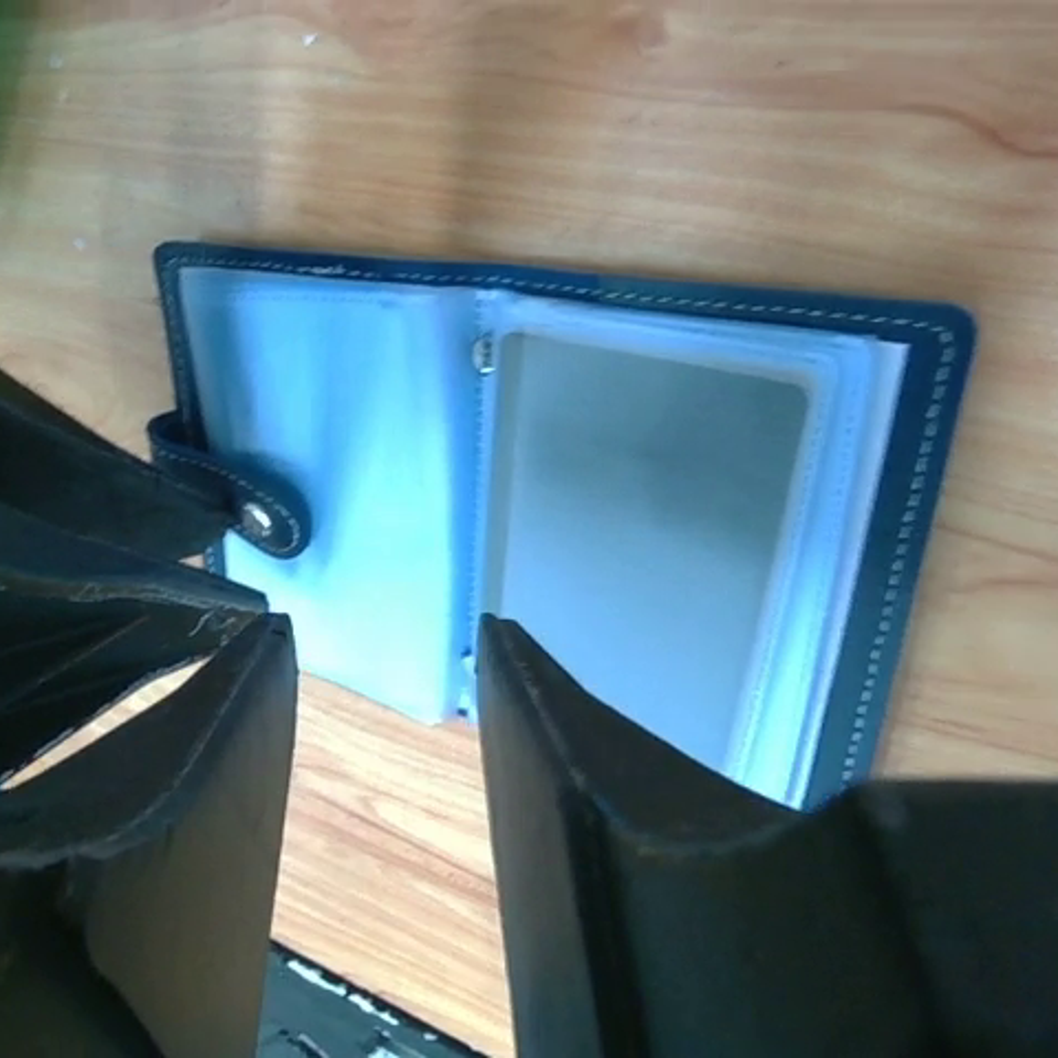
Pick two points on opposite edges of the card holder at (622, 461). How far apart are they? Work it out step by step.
Actual size: about 13.7 cm
Opposite edges: (233, 498), (921, 558)
Apparent size = sqrt((921 - 233)^2 + (558 - 498)^2) = 691 px
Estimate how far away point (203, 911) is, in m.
0.081
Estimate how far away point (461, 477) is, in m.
0.187
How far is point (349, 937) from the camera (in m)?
0.281
